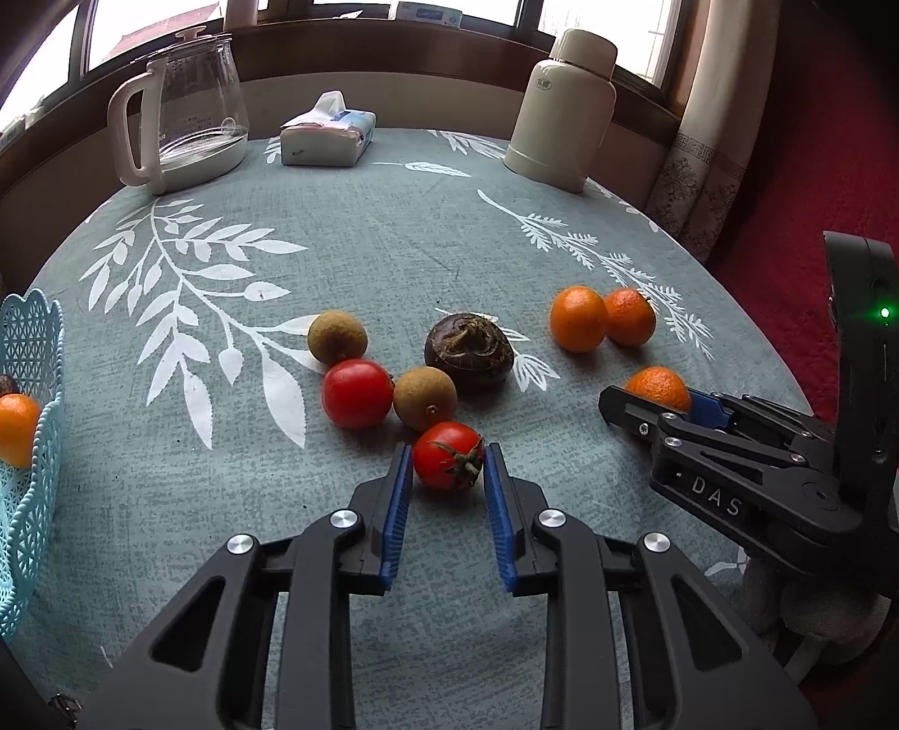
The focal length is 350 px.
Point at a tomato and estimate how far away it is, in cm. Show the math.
Position in the image: (357, 388)
Endpoints: (321, 393), (392, 393)
Span in pixels = 392 - 321 = 71 px
Actual span ~ 2.8 cm
Distance from the camera = focal length * actual span / span in pixels = 350 * 2.8 / 71 = 13.8 cm
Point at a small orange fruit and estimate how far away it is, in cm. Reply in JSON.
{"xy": [579, 315], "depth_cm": 17.9}
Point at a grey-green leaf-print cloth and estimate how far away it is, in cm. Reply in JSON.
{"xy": [198, 429], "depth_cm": 12.3}
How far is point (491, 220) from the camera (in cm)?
28.8
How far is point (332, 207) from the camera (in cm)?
25.7
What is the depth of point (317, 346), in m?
0.15
